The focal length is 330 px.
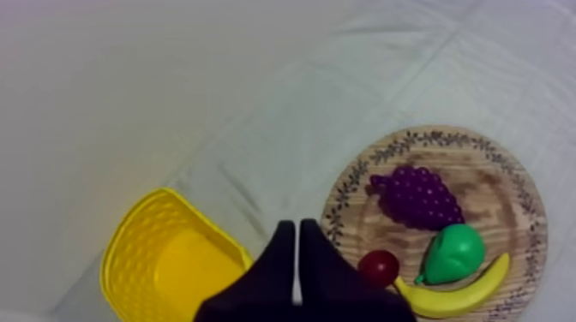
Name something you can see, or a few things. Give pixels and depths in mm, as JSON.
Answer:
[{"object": "basket", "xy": [163, 261], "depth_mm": 509}, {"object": "grapes", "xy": [417, 195], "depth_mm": 390}, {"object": "board", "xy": [489, 188], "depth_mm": 405}]

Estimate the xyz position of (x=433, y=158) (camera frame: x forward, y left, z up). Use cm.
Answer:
(44.7, -21.0, 0.7)

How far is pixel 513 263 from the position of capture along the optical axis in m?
0.35

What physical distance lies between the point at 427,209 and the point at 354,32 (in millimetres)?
382

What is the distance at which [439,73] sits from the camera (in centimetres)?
50.9

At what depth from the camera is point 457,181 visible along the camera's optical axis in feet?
1.40

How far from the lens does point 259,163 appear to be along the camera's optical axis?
0.54m

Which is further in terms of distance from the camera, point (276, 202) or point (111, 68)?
point (276, 202)

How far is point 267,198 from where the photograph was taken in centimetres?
51.0

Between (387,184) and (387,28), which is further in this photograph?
(387,28)

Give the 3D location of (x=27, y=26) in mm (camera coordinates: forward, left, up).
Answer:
(280, 311, 164)

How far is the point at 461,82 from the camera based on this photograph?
1.605 feet

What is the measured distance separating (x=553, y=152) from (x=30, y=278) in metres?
0.94

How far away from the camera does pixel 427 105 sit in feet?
1.61

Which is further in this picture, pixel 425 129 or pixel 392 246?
pixel 425 129

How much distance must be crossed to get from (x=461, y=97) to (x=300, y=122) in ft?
0.90

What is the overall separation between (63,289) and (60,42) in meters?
0.50

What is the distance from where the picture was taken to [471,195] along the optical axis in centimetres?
41.2
